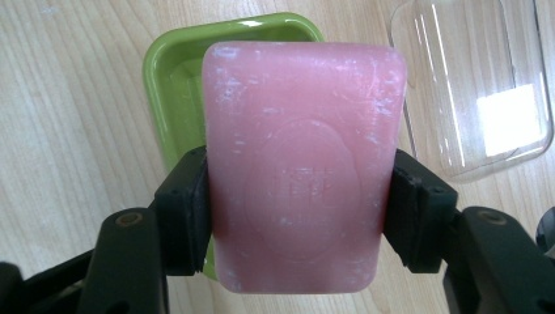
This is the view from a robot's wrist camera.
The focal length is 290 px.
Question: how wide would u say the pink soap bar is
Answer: About 4.5 centimeters.

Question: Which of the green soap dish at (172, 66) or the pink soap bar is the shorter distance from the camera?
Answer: The pink soap bar is closer.

